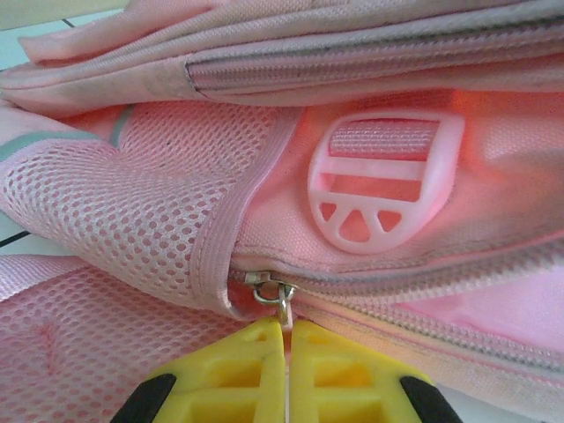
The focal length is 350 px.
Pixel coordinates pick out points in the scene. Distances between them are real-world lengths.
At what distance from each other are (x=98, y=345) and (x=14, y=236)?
8.3 centimetres

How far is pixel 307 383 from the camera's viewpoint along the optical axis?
0.062 meters

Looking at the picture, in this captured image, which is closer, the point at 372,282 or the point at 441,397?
the point at 441,397

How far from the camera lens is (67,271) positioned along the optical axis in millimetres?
137

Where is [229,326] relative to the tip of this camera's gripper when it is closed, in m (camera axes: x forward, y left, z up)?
(0.027, 0.019, -0.005)

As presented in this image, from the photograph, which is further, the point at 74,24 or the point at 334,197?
the point at 74,24

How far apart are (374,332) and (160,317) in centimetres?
7.4

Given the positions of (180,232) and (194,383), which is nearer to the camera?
(194,383)

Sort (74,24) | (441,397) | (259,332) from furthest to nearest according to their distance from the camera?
1. (74,24)
2. (259,332)
3. (441,397)

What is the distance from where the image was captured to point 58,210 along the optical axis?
0.377ft

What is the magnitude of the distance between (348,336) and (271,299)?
0.082ft

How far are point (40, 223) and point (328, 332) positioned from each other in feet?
0.337

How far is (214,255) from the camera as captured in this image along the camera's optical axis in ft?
0.314

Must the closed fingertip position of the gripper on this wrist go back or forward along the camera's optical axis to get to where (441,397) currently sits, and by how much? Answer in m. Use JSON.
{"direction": "back", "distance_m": 0.036}

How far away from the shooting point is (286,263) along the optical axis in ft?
0.309

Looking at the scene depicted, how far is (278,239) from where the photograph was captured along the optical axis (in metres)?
0.097

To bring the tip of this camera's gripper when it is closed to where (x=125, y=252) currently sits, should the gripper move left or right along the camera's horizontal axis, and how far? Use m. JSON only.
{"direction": "left", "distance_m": 0.047}

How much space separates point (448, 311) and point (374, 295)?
0.86 inches

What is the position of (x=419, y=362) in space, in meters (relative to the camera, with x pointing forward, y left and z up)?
(0.097, -0.039, -0.042)

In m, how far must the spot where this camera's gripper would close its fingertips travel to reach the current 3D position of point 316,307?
0.014

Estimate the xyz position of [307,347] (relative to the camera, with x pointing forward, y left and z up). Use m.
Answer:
(0.076, -0.006, -0.029)

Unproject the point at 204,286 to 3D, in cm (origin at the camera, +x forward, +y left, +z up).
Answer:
(9.6, 2.1, -2.0)

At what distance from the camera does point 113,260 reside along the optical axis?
10.6 cm

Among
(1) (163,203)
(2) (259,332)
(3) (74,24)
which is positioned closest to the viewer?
(2) (259,332)

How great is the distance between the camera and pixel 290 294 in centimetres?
9.5

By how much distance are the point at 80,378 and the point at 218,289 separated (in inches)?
2.27

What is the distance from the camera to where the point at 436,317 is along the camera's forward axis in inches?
3.59
